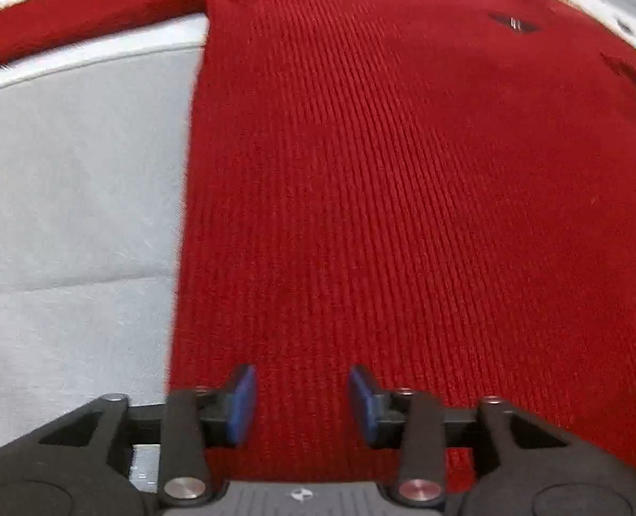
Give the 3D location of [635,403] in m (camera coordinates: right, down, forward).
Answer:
(0.185, 0.081, 0.164)

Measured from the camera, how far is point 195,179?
0.206 metres

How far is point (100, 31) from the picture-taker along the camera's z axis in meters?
0.261

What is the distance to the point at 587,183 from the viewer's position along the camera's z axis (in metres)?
0.249

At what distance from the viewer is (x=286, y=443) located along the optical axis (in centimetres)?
14.2

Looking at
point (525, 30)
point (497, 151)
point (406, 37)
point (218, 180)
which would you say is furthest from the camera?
point (525, 30)

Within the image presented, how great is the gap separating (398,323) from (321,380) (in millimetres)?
46

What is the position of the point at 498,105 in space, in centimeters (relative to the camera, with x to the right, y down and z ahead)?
(13.8, -11.8, 26.9)

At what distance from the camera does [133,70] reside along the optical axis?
24.1 cm

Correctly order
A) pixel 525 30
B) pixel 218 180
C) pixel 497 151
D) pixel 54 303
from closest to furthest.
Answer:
pixel 54 303, pixel 218 180, pixel 497 151, pixel 525 30

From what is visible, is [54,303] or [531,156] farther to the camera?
[531,156]

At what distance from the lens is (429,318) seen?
183 millimetres

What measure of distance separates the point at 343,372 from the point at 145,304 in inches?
3.81

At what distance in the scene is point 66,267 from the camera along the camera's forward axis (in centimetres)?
17.8

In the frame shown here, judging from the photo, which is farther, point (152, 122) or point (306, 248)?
point (152, 122)

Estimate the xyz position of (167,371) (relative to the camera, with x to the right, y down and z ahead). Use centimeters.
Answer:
(-6.4, 4.8, 15.8)

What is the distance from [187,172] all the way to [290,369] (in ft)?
0.396

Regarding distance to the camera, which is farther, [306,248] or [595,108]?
[595,108]

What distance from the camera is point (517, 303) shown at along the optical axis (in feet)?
0.629

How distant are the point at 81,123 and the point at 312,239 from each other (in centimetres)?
17.2

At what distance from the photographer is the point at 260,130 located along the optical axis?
22.5cm

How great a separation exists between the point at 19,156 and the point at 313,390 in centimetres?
23.4

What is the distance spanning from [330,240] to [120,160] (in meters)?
0.132
